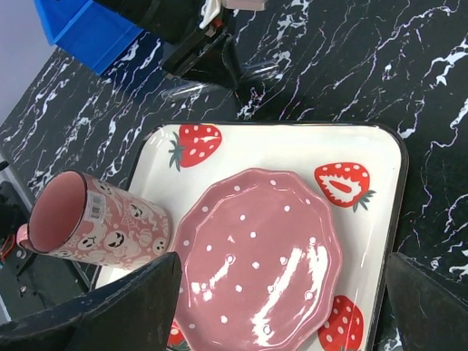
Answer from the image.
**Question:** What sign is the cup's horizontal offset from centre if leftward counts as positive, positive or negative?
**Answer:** positive

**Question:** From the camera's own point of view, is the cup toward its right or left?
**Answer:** left

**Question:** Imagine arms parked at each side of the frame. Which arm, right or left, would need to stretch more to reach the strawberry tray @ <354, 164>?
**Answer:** left

